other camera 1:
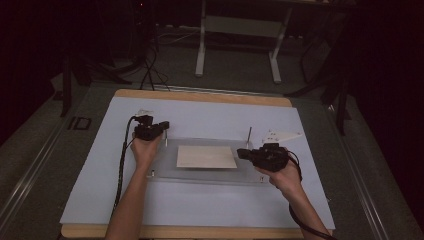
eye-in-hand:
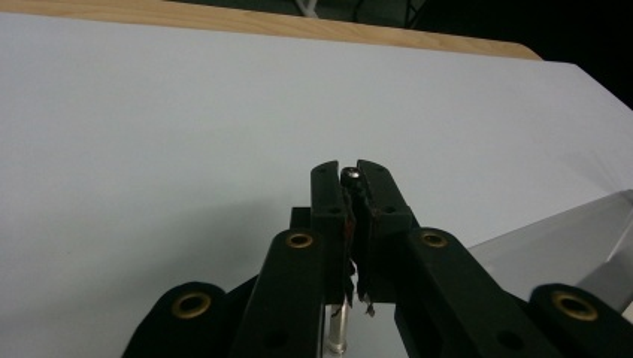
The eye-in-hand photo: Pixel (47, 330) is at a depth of 9.7 cm.
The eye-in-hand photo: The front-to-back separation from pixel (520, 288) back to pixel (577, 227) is 5.2 cm.
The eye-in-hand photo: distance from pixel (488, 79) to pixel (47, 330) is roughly 38.0 cm
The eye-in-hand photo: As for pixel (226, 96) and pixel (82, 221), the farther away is pixel (226, 96).
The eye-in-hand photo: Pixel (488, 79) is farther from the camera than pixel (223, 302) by 27.5 cm.
